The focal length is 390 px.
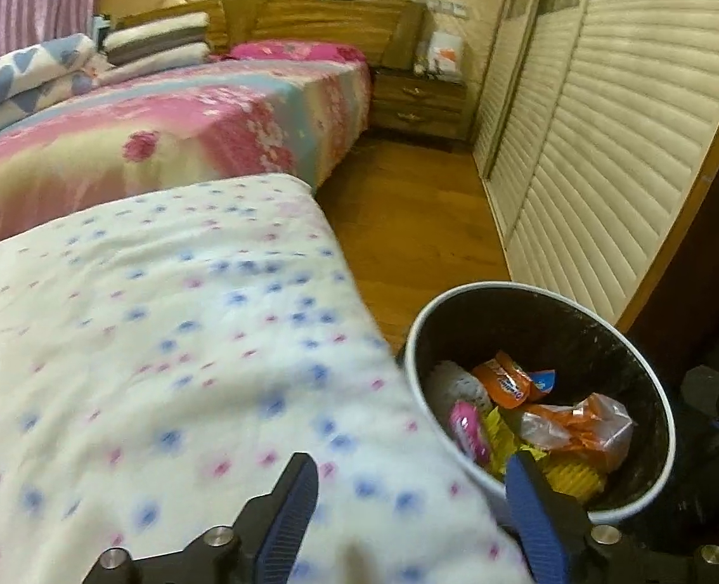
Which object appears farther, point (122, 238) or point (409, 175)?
point (409, 175)

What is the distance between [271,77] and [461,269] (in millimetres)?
837

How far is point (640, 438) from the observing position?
0.732 feet

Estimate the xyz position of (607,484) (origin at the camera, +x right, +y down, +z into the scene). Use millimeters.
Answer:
(191, 144, 233)

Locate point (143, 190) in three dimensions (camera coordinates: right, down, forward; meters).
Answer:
(-0.350, -0.176, 0.555)

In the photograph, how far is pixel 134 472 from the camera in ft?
0.462

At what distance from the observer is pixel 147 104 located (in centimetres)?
69.1

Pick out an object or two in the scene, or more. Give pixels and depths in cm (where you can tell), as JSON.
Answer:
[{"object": "orange snack packet", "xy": [508, 383], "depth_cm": 30.2}, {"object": "pink wrapper", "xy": [464, 425]}, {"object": "orange plastic bag", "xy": [579, 425], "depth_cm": 25.0}, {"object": "white flowered quilt", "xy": [120, 400], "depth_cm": 16.9}, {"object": "pink floral cover", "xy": [153, 134], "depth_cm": 55.9}]

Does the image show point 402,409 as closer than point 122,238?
Yes

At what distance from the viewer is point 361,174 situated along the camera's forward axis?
5.672ft

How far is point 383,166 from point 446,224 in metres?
0.587

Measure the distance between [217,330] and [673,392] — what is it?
0.685 metres

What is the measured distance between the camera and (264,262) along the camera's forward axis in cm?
26.3

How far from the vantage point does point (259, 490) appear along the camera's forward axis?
0.468 ft

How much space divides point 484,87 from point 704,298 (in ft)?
7.513

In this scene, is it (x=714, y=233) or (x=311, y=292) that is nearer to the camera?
(x=311, y=292)

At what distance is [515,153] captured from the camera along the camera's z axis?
1414 millimetres

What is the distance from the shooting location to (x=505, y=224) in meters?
1.376
